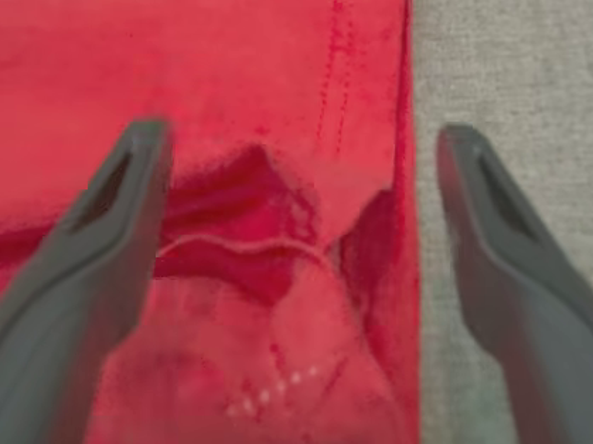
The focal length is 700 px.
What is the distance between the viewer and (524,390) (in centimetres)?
7.7

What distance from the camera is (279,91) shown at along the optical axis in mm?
156

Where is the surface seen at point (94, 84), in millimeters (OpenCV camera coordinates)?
(-49, -34, 166)

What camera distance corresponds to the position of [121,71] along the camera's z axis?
0.545ft

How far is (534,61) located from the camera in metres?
0.156

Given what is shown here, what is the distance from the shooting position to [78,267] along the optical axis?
82mm

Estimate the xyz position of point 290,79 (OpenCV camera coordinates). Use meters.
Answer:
(-0.001, -0.033, 0.157)

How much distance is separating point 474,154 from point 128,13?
111mm

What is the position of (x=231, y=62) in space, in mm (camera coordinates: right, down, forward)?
(-15, -38, 161)

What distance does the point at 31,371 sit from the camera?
7.2cm

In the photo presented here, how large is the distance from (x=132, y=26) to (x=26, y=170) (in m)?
0.045

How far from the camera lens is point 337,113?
152 mm

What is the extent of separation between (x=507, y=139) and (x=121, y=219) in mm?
92

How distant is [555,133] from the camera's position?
146 millimetres

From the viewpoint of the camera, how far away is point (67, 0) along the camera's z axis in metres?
0.178
